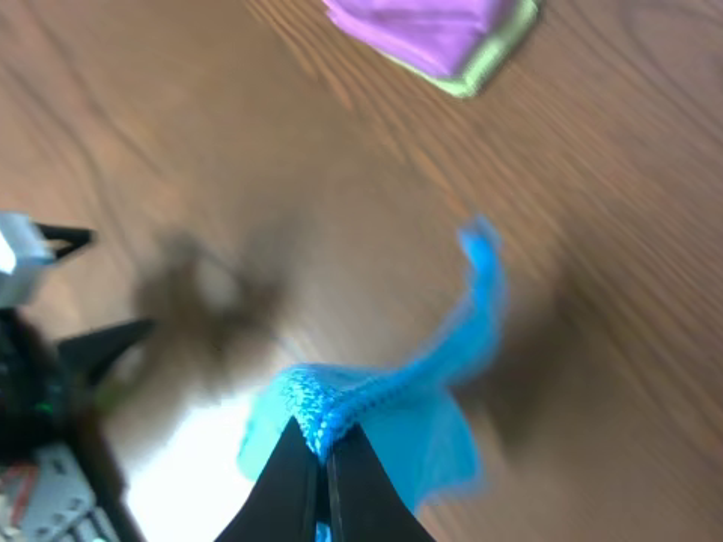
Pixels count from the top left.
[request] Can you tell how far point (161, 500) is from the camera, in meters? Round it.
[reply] Approx. 0.40 meters
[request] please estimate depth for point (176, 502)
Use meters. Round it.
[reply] Approx. 0.39 meters
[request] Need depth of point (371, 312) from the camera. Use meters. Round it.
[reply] Approx. 0.42 meters
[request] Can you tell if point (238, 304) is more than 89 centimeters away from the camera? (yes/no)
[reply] No
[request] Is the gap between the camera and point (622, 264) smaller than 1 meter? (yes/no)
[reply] Yes
